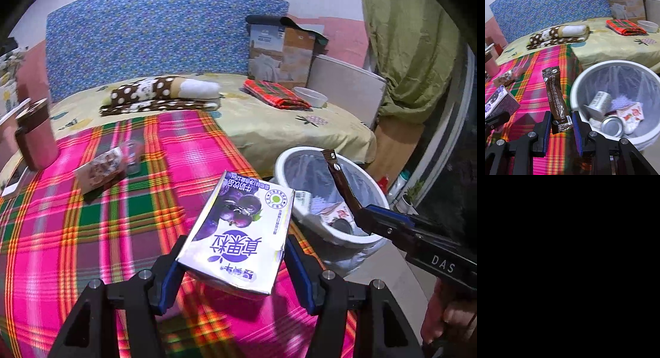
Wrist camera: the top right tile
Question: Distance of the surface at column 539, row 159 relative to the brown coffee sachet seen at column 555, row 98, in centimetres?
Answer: 11.6

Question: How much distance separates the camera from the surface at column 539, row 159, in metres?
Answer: 0.142

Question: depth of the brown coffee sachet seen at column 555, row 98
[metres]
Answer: 0.133

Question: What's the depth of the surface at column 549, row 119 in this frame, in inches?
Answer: 3.9

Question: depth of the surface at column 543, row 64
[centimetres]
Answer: 37.5

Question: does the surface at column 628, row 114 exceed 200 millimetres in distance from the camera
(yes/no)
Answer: yes

